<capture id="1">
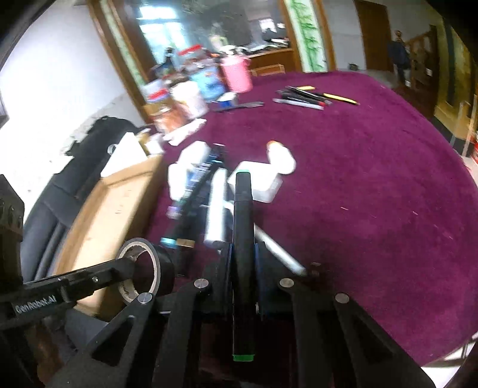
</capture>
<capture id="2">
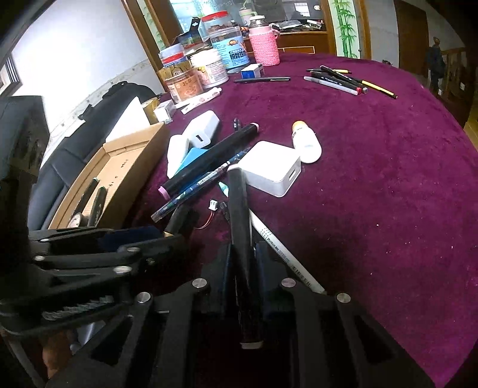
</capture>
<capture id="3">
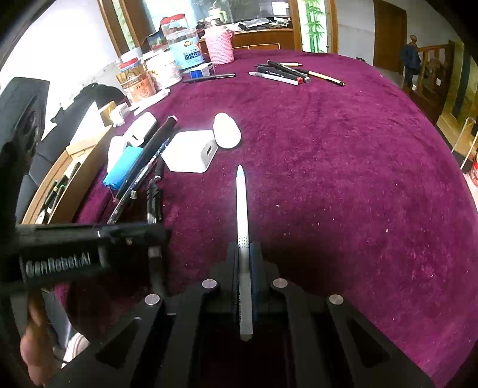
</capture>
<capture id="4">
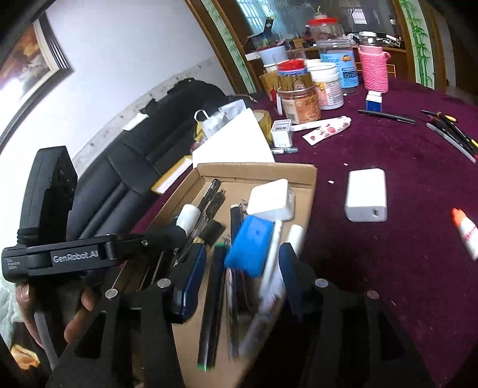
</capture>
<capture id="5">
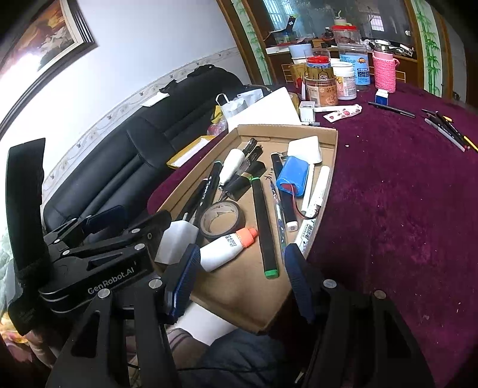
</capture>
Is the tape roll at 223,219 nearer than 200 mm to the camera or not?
Nope
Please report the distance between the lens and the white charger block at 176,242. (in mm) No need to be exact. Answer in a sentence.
That's 195 mm.
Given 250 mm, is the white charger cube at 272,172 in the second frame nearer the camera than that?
Yep
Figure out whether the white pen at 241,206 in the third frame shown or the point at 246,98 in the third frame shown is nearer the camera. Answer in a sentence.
The closer one is the white pen at 241,206 in the third frame shown.
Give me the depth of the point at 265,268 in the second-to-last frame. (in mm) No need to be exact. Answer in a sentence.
It's about 175 mm away.
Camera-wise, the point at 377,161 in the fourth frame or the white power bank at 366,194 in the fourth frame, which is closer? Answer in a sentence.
The white power bank at 366,194 in the fourth frame is closest.
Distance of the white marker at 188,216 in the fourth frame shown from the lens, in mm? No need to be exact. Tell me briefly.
Estimated at 237 mm.
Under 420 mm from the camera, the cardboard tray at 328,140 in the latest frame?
Yep
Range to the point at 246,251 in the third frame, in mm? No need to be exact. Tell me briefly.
116 mm from the camera.
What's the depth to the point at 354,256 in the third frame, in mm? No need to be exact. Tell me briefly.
Approximately 112 mm.
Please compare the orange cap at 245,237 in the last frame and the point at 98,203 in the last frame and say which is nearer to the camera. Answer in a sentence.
The orange cap at 245,237 in the last frame is nearer the lens.
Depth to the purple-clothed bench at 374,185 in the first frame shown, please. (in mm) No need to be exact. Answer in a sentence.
I'd say 181 mm.
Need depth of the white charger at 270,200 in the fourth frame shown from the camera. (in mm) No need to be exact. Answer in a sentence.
The camera is 202 mm from the white charger at 270,200 in the fourth frame shown.
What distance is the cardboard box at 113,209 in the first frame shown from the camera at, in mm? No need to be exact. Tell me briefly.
Estimated at 311 mm.
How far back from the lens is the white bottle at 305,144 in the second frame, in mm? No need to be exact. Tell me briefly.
About 164 mm.
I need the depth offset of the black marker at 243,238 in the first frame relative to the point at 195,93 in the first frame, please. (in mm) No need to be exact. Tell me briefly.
About -342 mm.
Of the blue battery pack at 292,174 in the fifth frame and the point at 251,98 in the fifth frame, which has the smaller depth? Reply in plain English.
Looks like the blue battery pack at 292,174 in the fifth frame.
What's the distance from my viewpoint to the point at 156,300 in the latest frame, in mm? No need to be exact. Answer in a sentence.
I'd estimate 65 mm.
